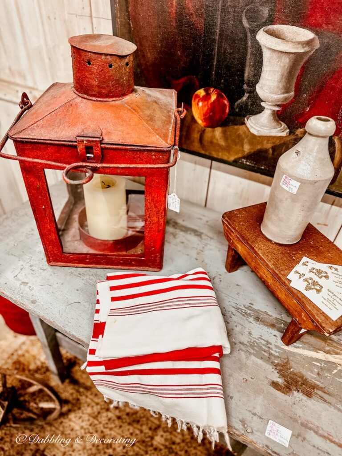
[request] Can you tell me whether the white pillar candle or the stoneware bottle is closer to the camera?
[reply] The stoneware bottle.
[request] What's the depth of the handwritten price tag @ (x=278, y=433) in this frame?
[reply] 61.8 cm.
[request] Checking: how far is the handwritten price tag @ (x=278, y=433) from the folded striped towel @ (x=162, y=347)?
[reply] 20.0 cm.
